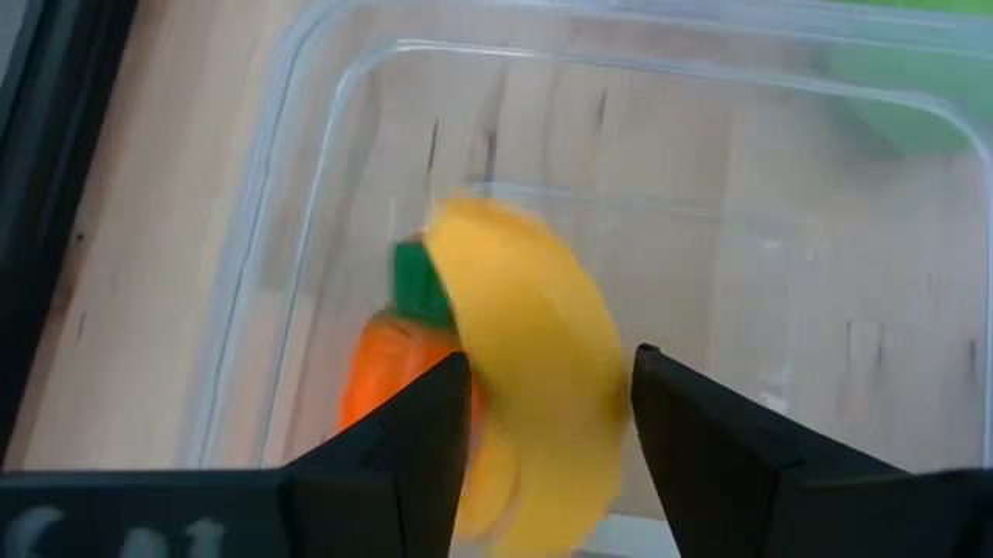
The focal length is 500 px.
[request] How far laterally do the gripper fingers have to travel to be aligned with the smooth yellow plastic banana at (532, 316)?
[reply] 0.2 in to the left.
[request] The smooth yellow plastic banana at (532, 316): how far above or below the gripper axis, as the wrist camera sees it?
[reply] 0.9 in up.
